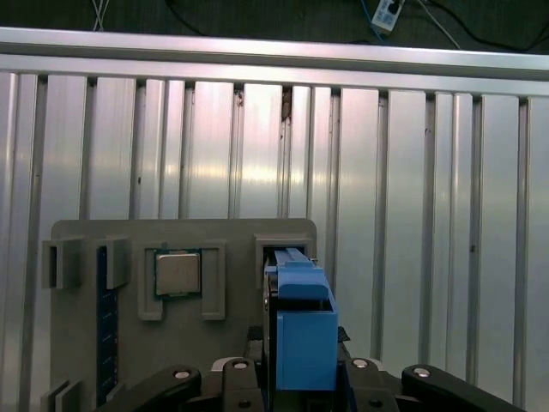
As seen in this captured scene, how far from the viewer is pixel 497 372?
276 millimetres

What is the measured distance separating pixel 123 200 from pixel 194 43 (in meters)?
0.14

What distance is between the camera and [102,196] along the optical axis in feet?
0.90

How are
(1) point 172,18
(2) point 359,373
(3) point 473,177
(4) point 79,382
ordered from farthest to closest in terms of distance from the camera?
(1) point 172,18 → (3) point 473,177 → (4) point 79,382 → (2) point 359,373

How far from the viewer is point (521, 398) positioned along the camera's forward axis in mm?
278

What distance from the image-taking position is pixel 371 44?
44.80 inches

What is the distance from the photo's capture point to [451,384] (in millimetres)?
102

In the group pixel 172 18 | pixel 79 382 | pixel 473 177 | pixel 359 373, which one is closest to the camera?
pixel 359 373

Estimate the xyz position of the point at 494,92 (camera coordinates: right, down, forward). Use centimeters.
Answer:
(18.7, -9.9, 28.4)

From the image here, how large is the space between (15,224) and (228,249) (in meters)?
0.17

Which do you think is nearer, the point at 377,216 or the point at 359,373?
the point at 359,373

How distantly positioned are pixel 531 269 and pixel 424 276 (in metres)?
0.09

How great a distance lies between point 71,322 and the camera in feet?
0.86

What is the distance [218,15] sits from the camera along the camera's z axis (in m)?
1.12

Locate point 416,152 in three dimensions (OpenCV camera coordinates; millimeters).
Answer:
(120, -48, 282)

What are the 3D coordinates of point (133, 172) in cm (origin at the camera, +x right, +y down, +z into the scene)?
(-11.4, -3.1, 27.8)

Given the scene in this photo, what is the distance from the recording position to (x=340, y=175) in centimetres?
27.9

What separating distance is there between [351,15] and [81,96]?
3.644 ft

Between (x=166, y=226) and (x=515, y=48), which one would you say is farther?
(x=515, y=48)

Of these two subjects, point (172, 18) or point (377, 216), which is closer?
point (377, 216)

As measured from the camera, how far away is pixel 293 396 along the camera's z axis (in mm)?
117

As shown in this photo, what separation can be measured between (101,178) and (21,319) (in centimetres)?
12.9

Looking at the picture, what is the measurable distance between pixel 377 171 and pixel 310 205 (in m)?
0.06
